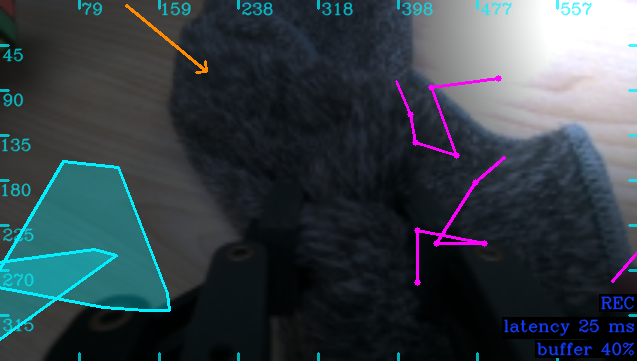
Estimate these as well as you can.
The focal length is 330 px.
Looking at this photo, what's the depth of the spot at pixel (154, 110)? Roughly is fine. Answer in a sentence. The camera is separated from the spot at pixel (154, 110) by 149 millimetres.
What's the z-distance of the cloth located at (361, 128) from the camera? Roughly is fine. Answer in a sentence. In this image, the depth of the cloth located at (361, 128) is roughly 94 millimetres.
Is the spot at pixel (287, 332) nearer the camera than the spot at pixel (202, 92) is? Yes.
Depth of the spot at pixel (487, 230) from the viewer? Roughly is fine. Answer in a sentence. From where the picture was taken, the spot at pixel (487, 230) is about 94 millimetres away.
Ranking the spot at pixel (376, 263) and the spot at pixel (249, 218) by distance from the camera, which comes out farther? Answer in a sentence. For the spot at pixel (376, 263) versus the spot at pixel (249, 218), the deeper object is the spot at pixel (249, 218).
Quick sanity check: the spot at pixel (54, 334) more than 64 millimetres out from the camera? Yes.
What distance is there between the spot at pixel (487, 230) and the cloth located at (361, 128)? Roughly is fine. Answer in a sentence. A straight line from the spot at pixel (487, 230) to the cloth located at (361, 128) would be 47 millimetres long.
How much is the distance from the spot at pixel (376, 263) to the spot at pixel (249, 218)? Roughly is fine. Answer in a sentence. The direct distance between the spot at pixel (376, 263) and the spot at pixel (249, 218) works out to 40 millimetres.
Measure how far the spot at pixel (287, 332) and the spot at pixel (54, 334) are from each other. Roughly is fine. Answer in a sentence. Taking depth into account, the spot at pixel (287, 332) and the spot at pixel (54, 334) are 83 millimetres apart.
